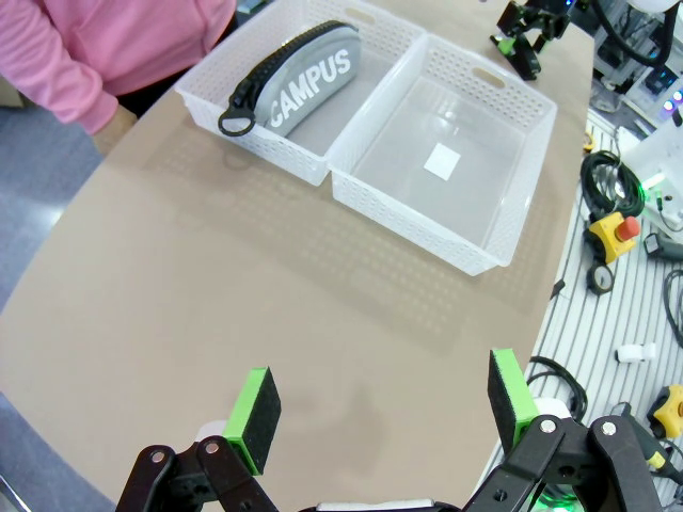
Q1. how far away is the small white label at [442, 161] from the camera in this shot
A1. 19.2 inches

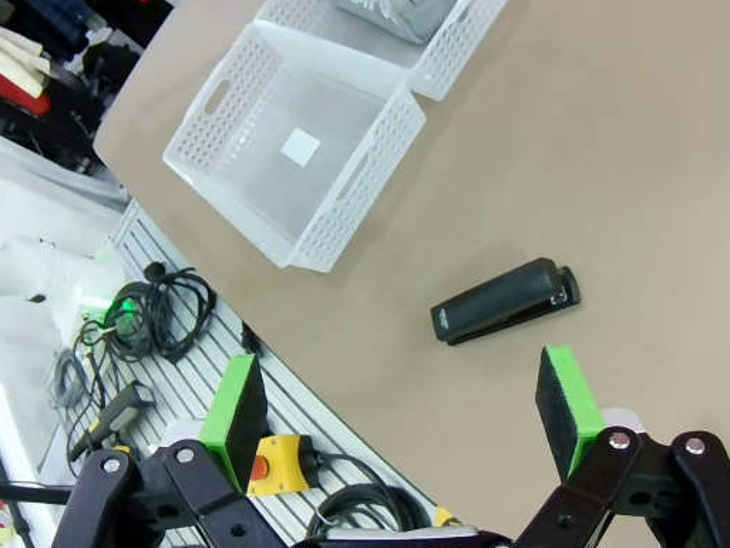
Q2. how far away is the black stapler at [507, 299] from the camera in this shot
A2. 15.0 inches

